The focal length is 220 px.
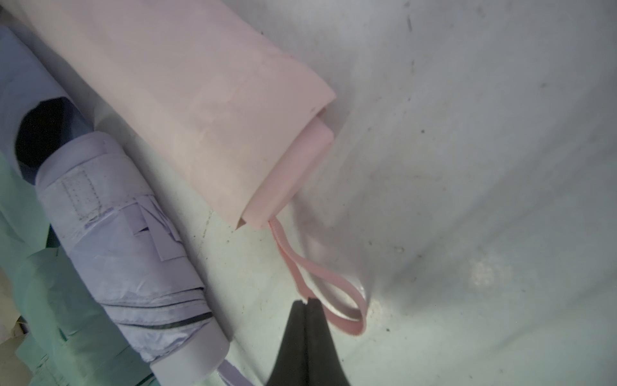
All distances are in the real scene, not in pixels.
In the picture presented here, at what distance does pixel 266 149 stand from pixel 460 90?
0.235 ft

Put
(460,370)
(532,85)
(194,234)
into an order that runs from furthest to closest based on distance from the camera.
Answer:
1. (194,234)
2. (460,370)
3. (532,85)

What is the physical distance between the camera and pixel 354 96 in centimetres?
9.1

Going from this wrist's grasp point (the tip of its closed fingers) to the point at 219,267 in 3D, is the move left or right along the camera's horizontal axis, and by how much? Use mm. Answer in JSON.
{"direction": "left", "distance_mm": 55}

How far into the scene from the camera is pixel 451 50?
0.076 meters

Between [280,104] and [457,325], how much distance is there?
0.109 m

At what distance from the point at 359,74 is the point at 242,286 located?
0.127 m

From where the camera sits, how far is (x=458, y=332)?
0.091 m

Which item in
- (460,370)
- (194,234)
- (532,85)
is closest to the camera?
(532,85)

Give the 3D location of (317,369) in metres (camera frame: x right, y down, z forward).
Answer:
(0.004, 0.047, 0.060)

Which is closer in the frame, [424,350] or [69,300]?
[424,350]

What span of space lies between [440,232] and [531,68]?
2.28 inches

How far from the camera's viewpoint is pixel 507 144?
7.4 cm

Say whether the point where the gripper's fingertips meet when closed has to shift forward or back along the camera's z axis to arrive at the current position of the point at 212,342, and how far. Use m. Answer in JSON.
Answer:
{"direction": "forward", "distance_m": 0.039}

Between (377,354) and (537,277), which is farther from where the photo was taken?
(377,354)

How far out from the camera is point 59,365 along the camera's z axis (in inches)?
6.10

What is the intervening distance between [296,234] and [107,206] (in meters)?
0.115

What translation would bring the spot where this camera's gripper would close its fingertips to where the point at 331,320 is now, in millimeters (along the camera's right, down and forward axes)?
(13, 10, 14)

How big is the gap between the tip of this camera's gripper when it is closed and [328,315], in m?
0.021

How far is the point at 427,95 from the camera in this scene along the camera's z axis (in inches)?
3.19

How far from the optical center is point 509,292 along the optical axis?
0.267 feet

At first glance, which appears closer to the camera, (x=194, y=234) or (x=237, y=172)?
(x=237, y=172)

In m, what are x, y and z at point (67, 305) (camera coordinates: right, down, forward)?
(-0.171, 0.078, 0.156)

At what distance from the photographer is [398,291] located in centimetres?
9.8

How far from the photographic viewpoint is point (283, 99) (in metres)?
0.075

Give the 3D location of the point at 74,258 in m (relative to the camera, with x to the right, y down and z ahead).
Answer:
(-0.144, 0.040, 0.135)

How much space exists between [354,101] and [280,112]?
0.116 feet
